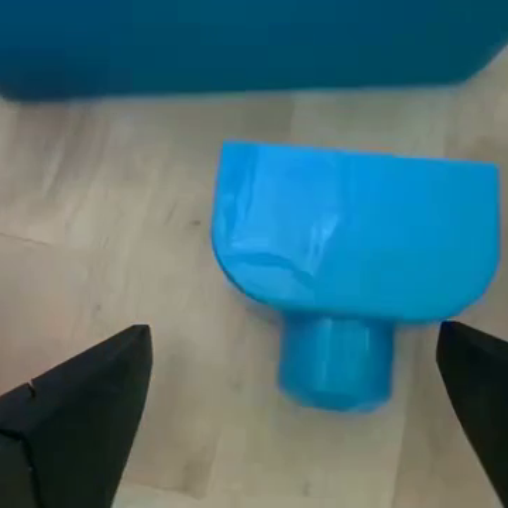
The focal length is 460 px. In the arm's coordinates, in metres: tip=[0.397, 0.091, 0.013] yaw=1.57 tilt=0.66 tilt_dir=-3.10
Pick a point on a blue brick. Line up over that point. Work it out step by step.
Blue brick: pixel (356, 268)
Going straight down, the gripper lands at: (291, 338)
Gap right in the picture ~ 0.013 m
Gap up in the picture ~ 0.011 m
Picture right, in the arm's axes = (cos(yaw), sin(yaw)) = (cos(1.57), sin(1.57)) = (0.001, 1.000)
Picture up, in the arm's axes = (-sin(yaw), cos(yaw)) = (-1.000, 0.001)
Move = gap right * picture right + gap up * picture up = 0.013 * (0.001, 1.000) + 0.011 * (-1.000, 0.001) = (-0.011, 0.013) m
New position = tip + move = (0.397, 0.091) + (-0.011, 0.013) = (0.386, 0.104) m
Length of the move = sqrt((-0.011)**2 + 0.013**2) = 0.017 m
Lined up already (within 0.02 m)? 0.017 < 0.02, so yes
